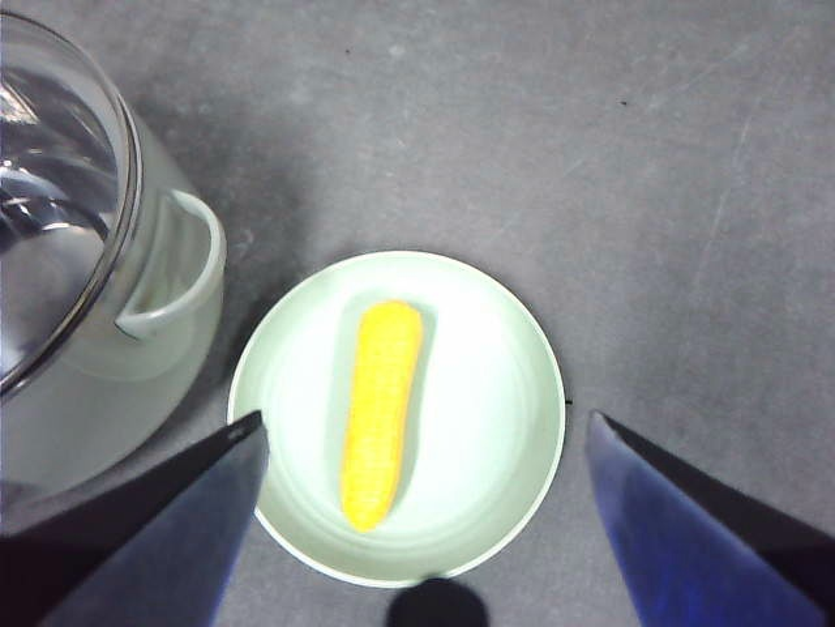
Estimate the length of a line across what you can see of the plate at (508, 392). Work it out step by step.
Real size ~ 20.3 cm
Edge pixels: (352, 257), (448, 576)
Size in the image = sqrt((448 - 352)**2 + (576 - 257)**2) = 333 px
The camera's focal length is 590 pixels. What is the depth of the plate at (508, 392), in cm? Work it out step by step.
Depth = focal length * real size / size in the image = 590 * 20.3 / 333 = 36.0 cm
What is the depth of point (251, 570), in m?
0.34
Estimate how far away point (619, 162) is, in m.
0.45
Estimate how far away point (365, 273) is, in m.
0.40
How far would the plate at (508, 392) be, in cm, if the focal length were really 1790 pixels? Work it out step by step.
Depth = focal length * real size / size in the image = 1790 * 20.3 / 333 = 109.1 cm
